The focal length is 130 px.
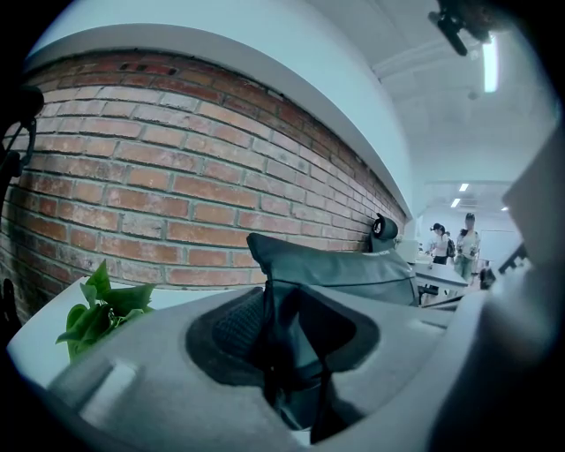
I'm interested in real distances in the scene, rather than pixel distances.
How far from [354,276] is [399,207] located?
2014 mm

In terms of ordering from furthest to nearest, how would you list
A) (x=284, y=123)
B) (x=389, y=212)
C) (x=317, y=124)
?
(x=389, y=212), (x=317, y=124), (x=284, y=123)

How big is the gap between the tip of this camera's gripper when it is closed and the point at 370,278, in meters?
0.108

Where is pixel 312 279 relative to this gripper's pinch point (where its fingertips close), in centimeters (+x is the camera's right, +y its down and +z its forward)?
(2.0, -0.2, 0.5)

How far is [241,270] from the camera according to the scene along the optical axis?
1.235 ft

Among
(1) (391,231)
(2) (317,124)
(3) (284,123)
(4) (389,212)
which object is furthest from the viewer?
(4) (389,212)

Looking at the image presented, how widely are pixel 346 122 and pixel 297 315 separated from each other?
64.3 cm

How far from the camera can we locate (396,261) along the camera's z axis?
0.177 metres

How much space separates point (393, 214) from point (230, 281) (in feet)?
5.587

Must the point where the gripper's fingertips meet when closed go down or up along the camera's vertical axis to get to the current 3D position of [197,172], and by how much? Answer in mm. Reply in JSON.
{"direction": "up", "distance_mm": 183}

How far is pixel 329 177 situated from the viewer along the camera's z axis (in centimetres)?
56.7

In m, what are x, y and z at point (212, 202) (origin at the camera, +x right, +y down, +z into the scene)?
(-0.180, -0.055, 0.321)

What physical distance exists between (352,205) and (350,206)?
0.022 metres

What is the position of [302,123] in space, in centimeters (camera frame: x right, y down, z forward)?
(8.3, -40.5, 45.9)

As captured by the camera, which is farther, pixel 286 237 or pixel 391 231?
pixel 391 231

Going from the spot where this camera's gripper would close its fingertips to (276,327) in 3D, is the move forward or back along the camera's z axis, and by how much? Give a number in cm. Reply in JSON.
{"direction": "back", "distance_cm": 2.0}

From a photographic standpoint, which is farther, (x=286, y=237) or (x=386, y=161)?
(x=386, y=161)

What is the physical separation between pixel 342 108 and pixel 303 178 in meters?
0.317

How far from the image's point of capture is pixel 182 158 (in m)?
0.268

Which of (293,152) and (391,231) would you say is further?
(391,231)

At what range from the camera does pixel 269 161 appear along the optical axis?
0.401 meters

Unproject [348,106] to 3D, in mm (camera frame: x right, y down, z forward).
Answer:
(265, -468, 395)

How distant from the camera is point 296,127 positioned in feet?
1.462

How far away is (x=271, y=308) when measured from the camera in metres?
0.095

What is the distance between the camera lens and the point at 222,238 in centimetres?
34.2

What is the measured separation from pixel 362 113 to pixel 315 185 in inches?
17.30

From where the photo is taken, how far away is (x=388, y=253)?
199 millimetres
